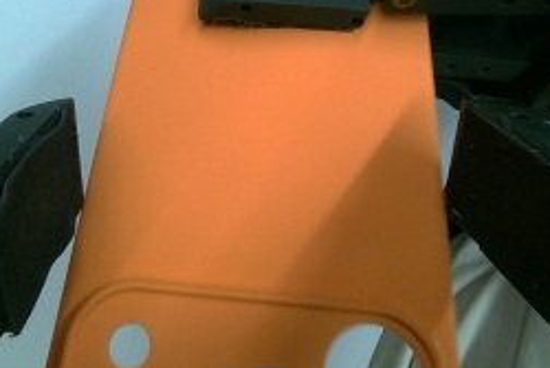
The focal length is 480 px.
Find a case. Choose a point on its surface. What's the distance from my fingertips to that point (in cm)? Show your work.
Where the fingertips would meet: at (276, 157), depth ≈ 11.4 cm
Case: at (262, 148), depth ≈ 10.2 cm
Ahead = object depth - fingertip depth = 10.2 - 11.4 = -1.2 cm
Right of the fingertips ≈ -0.4 cm
Down from the fingertips ≈ -0.3 cm
Distance = √(ahead² + right² + down²) = √((-1.2)² + (-0.4)² + (-0.3)²) = 1.3 cm
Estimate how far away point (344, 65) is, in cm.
11.0
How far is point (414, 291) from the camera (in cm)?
9.0
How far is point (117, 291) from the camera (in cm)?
8.8
